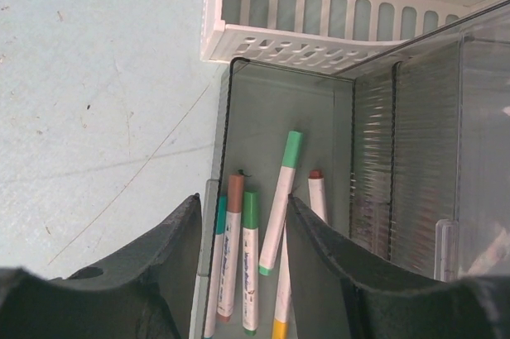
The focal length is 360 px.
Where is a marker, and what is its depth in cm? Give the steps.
Location: (284, 186)
Endpoints: (263, 274), (297, 131)
Apparent size = sqrt((297 - 263)^2 + (274 - 131)^2) = 147 px
Real size ≈ 12.3 cm
Depth = focal length * real size / apparent size = 360 * 12.3 / 147 = 30.1 cm
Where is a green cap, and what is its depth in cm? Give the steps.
Location: (294, 141)
Endpoints: (288, 166), (296, 131)
Apparent size = sqrt((296 - 288)^2 + (166 - 131)^2) = 36 px
Real size ≈ 2.9 cm
Depth = focal length * real size / apparent size = 360 * 2.9 / 36 = 29.0 cm
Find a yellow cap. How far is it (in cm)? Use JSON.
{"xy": [279, 327], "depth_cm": 30.6}
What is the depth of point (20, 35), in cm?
26.4
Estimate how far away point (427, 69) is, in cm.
18.4
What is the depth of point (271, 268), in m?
0.300
